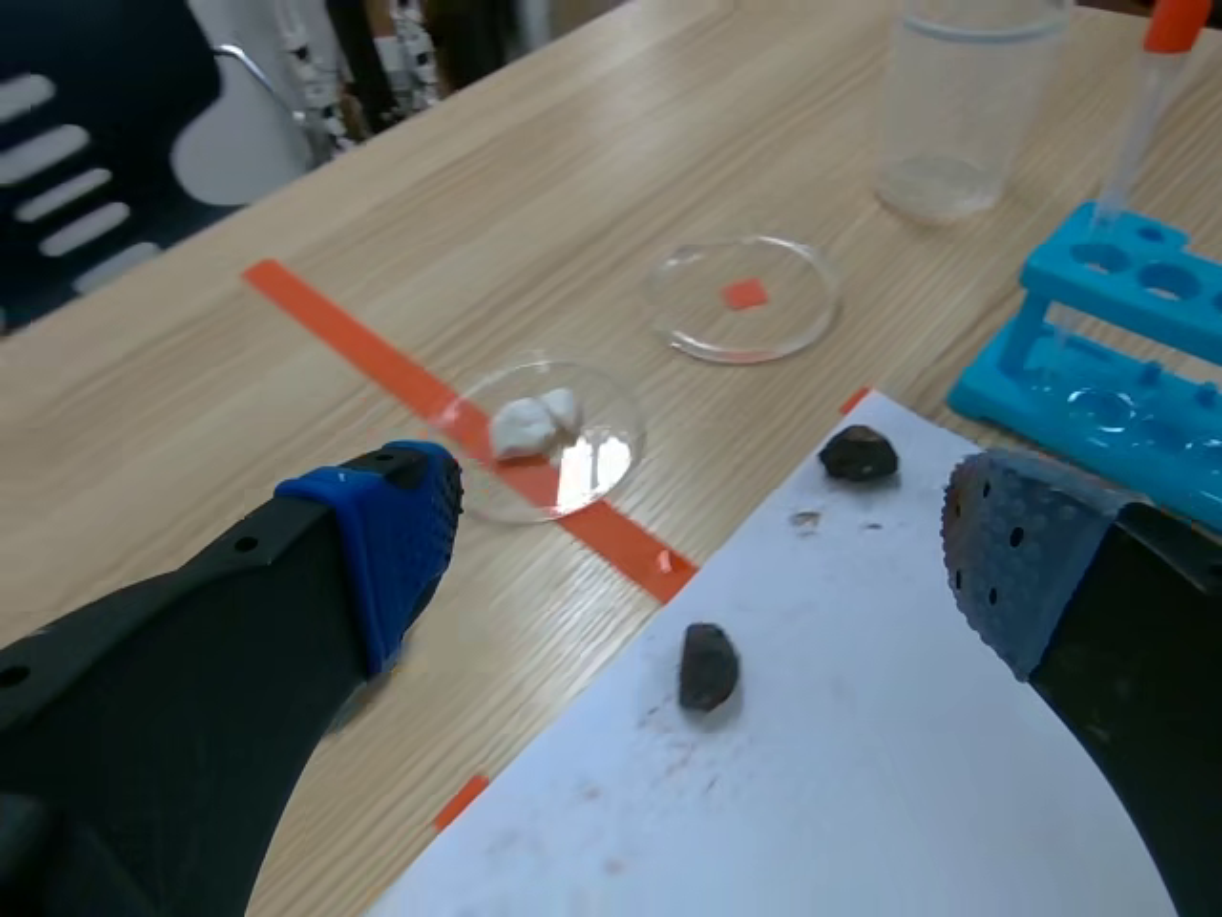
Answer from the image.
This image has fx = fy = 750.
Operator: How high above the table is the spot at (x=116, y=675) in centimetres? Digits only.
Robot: 18.4
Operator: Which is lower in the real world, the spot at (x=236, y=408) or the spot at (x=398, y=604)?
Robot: spot at (x=236, y=408)
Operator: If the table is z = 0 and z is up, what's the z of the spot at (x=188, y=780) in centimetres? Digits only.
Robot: 17.0
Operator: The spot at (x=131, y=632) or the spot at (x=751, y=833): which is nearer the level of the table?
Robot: spot at (x=751, y=833)
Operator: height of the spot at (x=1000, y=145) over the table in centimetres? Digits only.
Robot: 3.8
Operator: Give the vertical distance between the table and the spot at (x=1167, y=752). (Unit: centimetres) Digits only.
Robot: 15.3
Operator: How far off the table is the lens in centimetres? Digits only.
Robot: 24.0
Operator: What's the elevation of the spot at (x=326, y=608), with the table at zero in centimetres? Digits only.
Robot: 16.2
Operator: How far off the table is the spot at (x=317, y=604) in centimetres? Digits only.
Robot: 16.4
